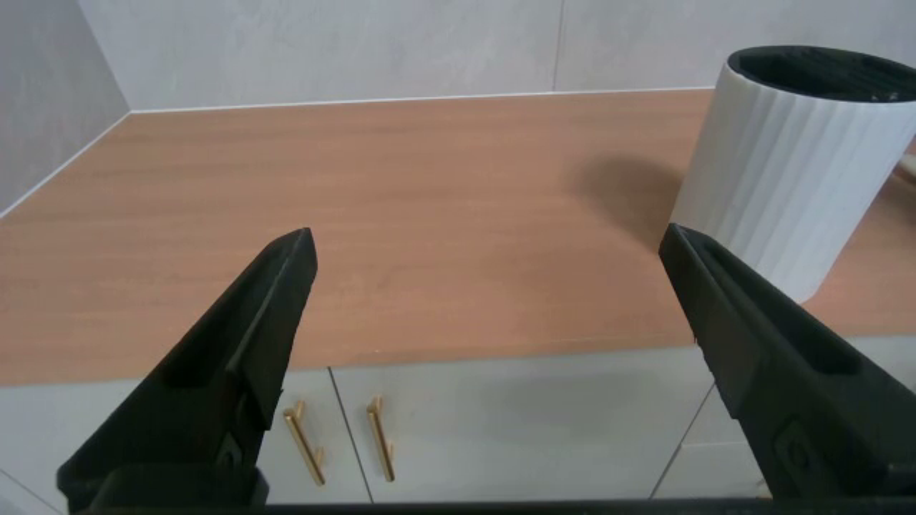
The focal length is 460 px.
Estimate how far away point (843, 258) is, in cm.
49.3
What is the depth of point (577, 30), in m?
0.78
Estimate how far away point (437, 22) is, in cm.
76.1
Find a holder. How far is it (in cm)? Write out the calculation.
Pixel: (795, 158)
Opposite edges: (714, 95), (874, 196)
Span in pixels = sqrt((874 - 714)^2 + (196 - 95)^2) = 189 px
Physical span: about 14.1 cm
Depth = focal length * physical span / span in pixels = 460 * 14.1 / 189 = 34.3 cm
